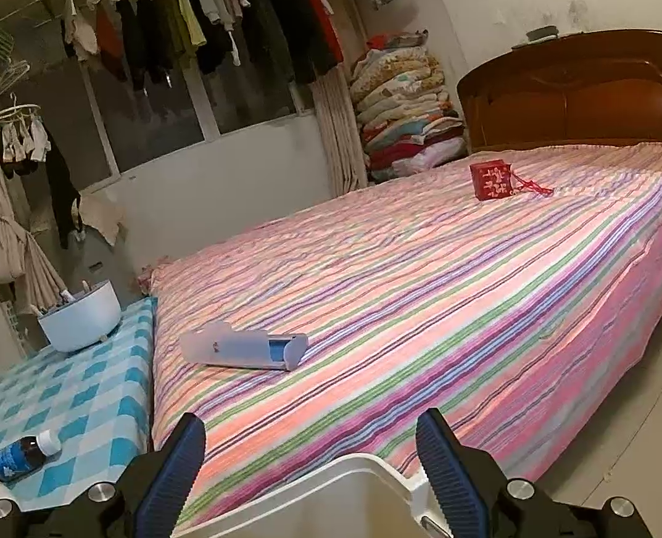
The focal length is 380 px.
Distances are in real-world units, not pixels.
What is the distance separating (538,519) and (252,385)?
357mm

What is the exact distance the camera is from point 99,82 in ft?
7.286

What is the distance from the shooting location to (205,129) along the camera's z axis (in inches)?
105.45

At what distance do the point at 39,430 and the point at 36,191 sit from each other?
209.3cm

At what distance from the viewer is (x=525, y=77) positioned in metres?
1.791

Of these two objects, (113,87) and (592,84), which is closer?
(592,84)

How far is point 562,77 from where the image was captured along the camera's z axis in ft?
5.131

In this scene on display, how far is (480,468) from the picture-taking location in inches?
3.16

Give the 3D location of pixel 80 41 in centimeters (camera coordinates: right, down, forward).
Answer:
(-143.6, -143.4, 159.1)

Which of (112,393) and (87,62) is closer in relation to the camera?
(112,393)

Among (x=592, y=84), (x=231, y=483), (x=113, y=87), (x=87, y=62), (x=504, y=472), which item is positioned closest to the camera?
(x=231, y=483)

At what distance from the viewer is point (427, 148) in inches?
95.34

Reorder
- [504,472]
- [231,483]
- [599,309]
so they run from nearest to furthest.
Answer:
[231,483] → [504,472] → [599,309]

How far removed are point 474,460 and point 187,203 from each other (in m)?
2.848

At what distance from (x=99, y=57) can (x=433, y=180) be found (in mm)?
2091

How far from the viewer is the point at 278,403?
1.134ft

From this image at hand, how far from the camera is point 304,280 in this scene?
67.1 centimetres

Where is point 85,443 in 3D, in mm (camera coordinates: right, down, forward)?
(-303, 206, 359)

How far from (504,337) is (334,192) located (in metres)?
2.739

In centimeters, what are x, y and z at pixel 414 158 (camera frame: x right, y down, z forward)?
(56.5, -75.6, 246.7)

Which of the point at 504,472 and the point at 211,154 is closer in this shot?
the point at 504,472

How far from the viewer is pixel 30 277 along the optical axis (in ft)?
4.780

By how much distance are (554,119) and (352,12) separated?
2.135 meters
